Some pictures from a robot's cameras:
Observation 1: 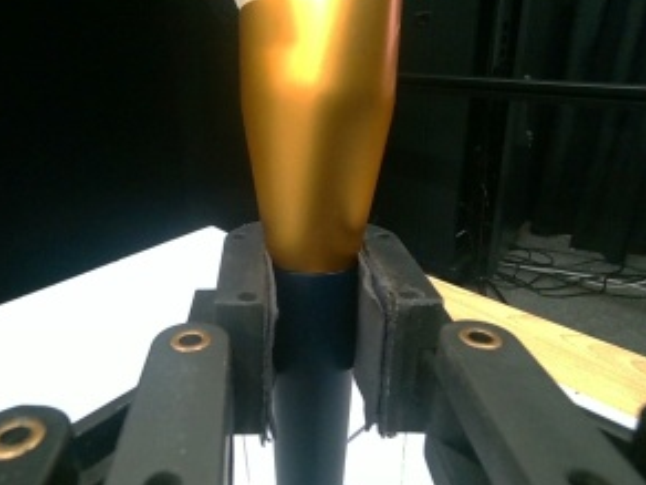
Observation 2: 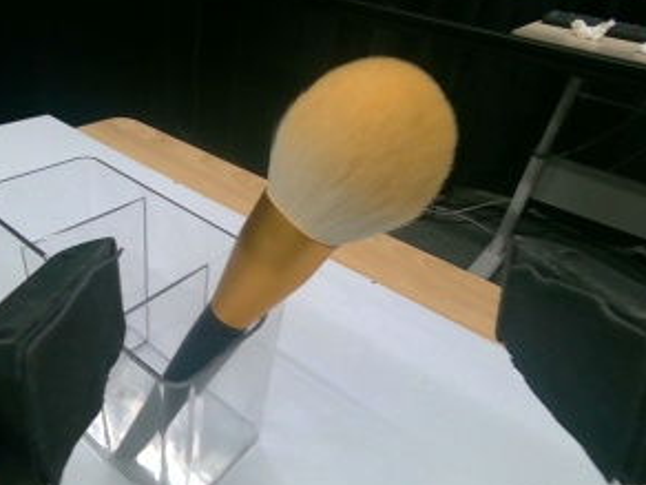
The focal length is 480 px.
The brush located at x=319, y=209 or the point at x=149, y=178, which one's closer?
The brush located at x=319, y=209
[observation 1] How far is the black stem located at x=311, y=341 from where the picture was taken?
90 millimeters
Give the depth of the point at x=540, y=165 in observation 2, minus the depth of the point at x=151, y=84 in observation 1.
349 millimeters
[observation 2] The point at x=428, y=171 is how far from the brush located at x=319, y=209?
30 millimeters
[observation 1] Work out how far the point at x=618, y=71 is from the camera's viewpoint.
1705 millimeters
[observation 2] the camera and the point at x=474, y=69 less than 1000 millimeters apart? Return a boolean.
False
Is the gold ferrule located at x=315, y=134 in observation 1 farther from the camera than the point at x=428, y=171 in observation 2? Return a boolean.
False
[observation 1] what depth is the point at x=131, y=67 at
1097 millimeters
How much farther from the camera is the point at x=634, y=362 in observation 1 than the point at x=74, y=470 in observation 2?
187 millimeters
